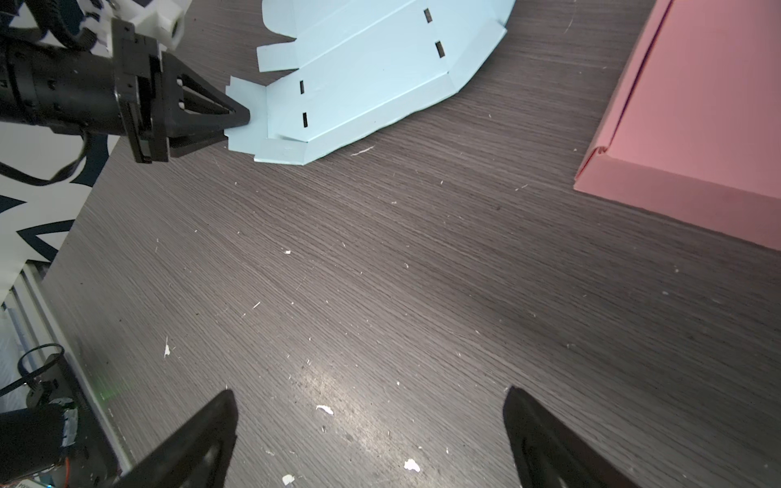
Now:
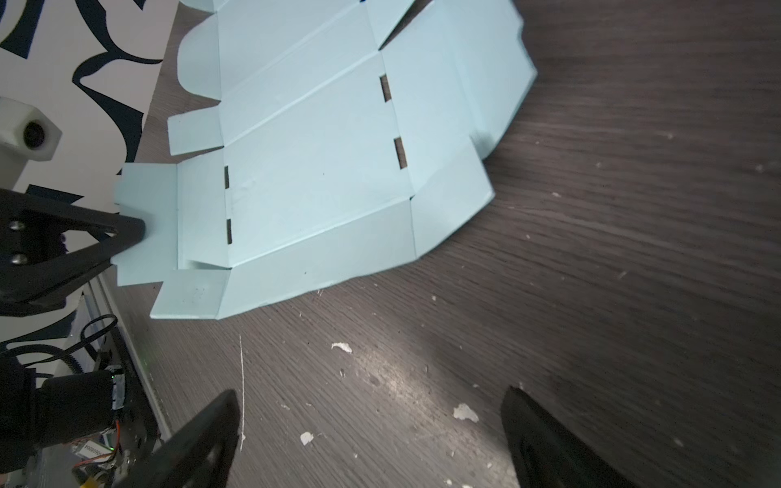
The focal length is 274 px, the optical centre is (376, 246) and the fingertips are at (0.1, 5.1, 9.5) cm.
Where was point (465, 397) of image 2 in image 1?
[413, 454]
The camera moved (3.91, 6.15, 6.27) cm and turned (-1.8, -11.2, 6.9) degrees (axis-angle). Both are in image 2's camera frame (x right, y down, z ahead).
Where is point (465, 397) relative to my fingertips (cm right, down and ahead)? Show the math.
Same point in image 1: (413, 454)
Lens distortion: small, but non-square pixels can throw off triangulation
Estimated depth ~ 12.6 cm
Right of the camera ~ 4.1 cm
Down from the camera ~ 6.5 cm
Offset = (right, down, depth) - fingertips = (4.1, 6.5, 12.6) - (0.1, 5.1, 9.5) = (4.0, 1.4, 3.1) cm
Would closing now pinch that exact spot? no
